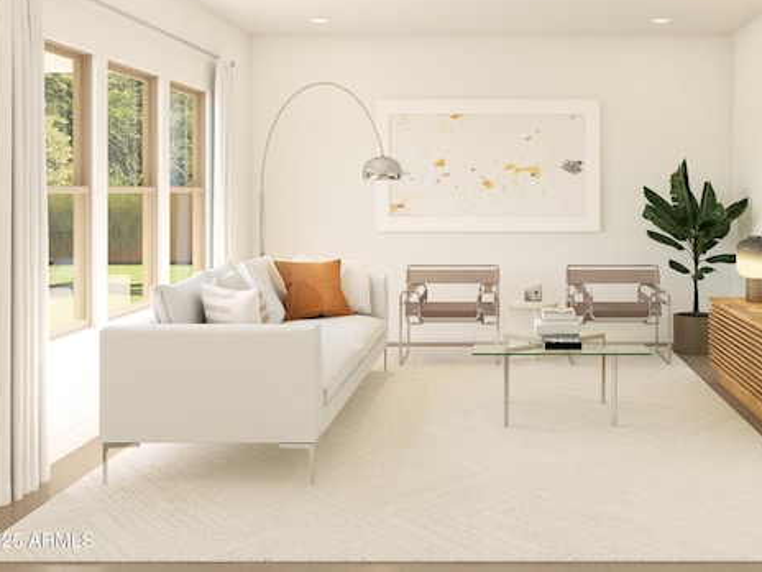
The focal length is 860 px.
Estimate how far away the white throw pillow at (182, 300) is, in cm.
444.3
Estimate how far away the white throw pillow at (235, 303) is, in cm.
458.2
